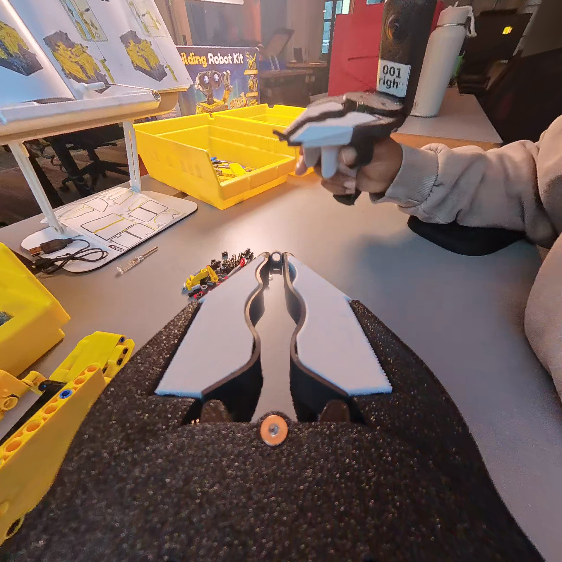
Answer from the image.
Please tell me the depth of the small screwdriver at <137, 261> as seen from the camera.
~0.317 m
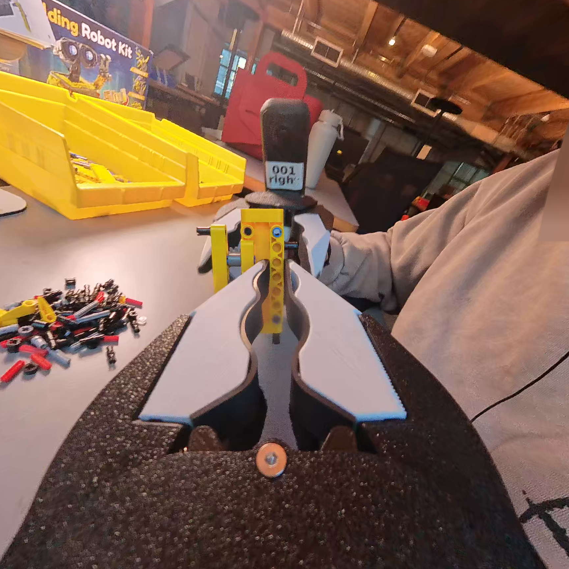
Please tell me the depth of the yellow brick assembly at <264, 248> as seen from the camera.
~0.147 m
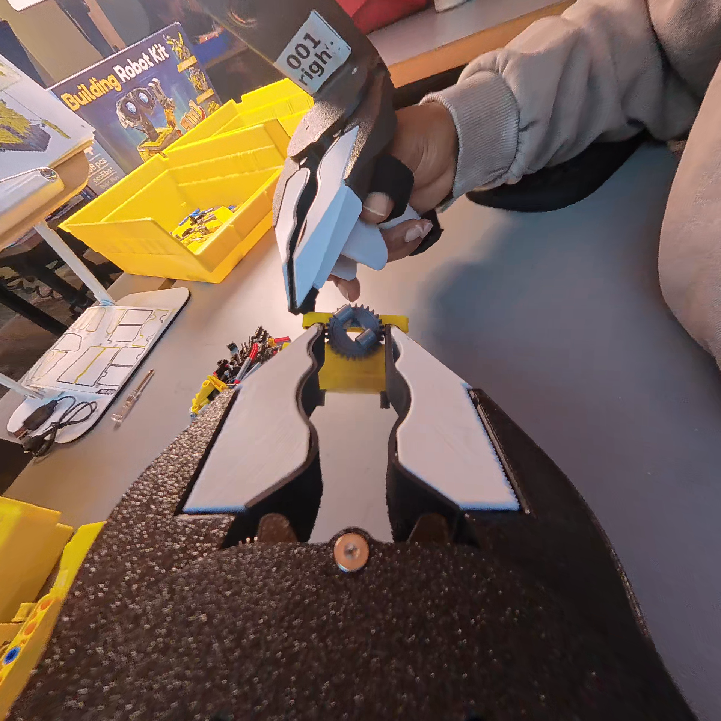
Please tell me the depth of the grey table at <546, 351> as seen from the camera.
~0.202 m
